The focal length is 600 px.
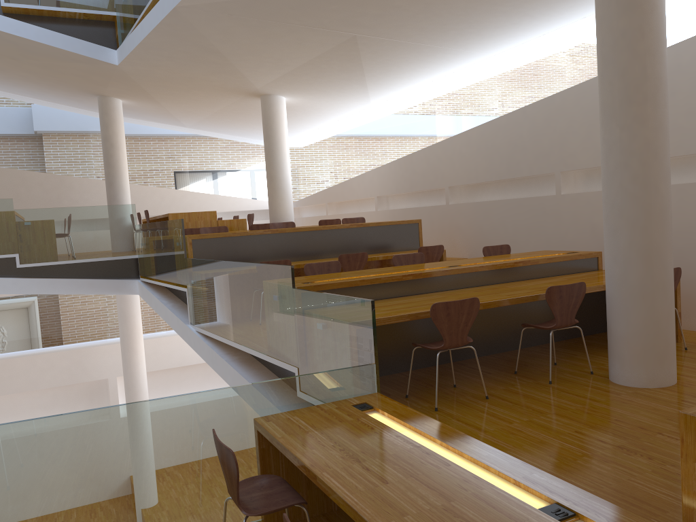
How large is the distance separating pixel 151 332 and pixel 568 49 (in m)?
10.6

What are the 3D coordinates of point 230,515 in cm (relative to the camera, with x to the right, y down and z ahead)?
(-64, 138, 327)

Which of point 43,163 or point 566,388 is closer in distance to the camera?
point 566,388

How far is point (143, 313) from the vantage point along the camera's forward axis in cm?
1367

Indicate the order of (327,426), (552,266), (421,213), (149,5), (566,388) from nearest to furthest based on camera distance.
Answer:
(327,426), (566,388), (552,266), (149,5), (421,213)

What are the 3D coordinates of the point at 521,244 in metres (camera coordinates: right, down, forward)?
(2.20, -0.21, 7.63)

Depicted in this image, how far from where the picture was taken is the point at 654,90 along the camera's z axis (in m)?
3.89

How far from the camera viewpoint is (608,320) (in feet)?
13.8

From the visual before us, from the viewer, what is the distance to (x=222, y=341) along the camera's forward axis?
5.99m

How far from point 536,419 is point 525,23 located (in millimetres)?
4739

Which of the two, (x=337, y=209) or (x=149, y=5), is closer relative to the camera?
(x=149, y=5)

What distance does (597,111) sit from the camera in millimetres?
6412

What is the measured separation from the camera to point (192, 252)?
6.93 m

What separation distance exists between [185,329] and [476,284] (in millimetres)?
3523

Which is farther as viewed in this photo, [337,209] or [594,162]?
[337,209]

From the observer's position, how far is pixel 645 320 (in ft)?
13.1

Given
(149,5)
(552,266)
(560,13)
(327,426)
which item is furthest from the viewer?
(149,5)

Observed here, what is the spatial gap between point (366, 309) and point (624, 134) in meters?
2.07

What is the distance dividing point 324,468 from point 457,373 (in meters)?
2.41

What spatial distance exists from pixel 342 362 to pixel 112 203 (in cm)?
885

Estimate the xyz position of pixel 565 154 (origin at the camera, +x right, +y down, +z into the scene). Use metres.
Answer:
(2.48, -1.21, 6.85)

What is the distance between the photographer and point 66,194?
41.6ft

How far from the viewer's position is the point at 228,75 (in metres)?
9.07
